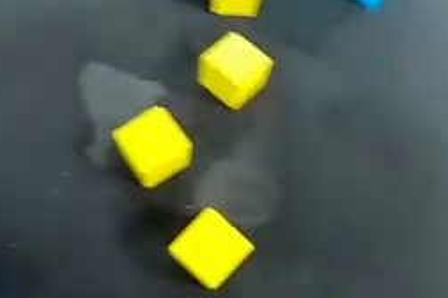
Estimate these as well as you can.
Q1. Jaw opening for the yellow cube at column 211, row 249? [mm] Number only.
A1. 33

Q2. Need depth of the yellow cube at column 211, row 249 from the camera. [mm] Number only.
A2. 187

